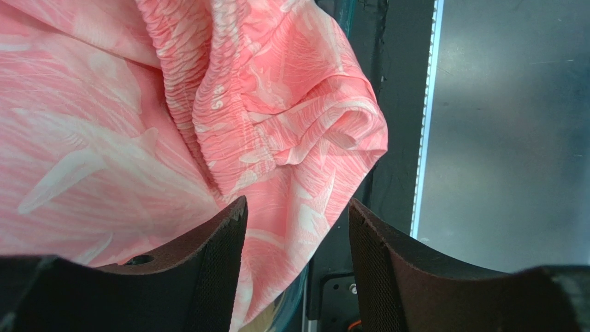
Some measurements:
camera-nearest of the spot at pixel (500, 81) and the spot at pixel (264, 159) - The spot at pixel (264, 159).
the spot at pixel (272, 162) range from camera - 19.6 centimetres.
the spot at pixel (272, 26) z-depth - 17.8 centimetres.
